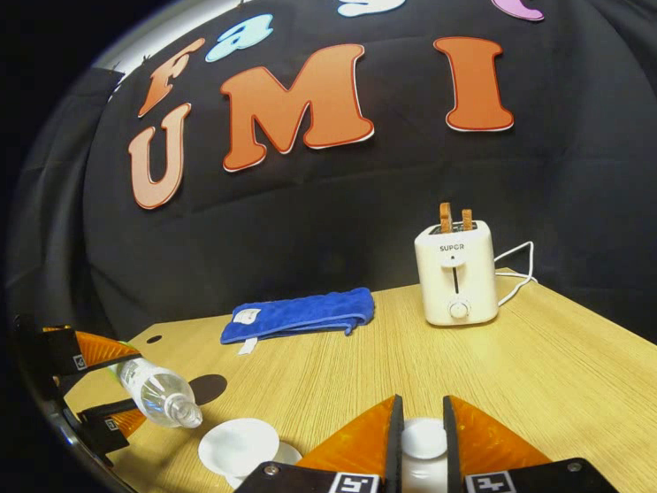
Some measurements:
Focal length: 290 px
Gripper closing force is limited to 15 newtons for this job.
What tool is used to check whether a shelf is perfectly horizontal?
A spirit level
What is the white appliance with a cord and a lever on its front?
It is a toaster.
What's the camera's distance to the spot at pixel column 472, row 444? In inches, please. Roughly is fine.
3 inches
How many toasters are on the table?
There is one toaster on the table.
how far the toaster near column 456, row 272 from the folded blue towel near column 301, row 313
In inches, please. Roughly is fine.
13 inches
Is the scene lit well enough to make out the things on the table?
Yes, the light is bright enough to see the things on the table clearly.
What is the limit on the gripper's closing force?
15 newtons
